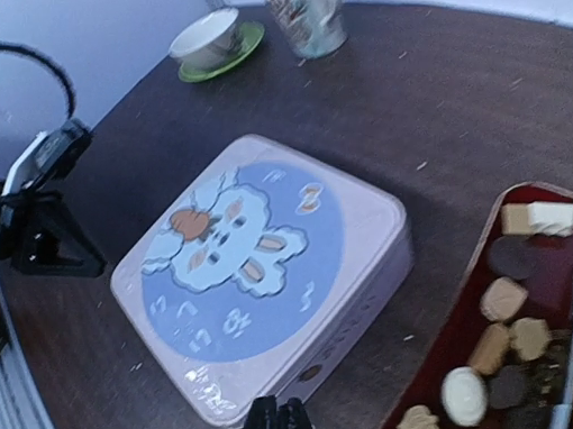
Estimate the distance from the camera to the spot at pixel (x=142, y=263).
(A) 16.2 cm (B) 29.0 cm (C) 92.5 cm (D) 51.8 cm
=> B
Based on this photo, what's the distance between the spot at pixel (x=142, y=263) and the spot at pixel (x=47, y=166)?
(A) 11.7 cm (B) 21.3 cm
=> A
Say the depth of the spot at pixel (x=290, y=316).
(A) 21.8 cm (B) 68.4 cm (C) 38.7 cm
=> A
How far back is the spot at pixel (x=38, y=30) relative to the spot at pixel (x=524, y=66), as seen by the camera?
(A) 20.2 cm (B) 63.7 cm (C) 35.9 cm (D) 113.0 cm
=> A
